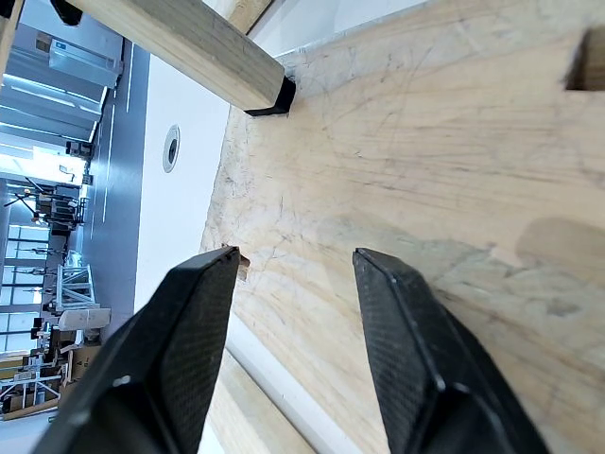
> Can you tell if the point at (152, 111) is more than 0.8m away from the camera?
No.
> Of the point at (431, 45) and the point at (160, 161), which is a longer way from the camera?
The point at (160, 161).
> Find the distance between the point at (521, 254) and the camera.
0.078m.
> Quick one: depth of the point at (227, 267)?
0.091m.
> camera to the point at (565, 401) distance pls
0.070m.
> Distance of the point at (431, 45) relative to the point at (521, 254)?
0.075m.
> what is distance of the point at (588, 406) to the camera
0.067m.
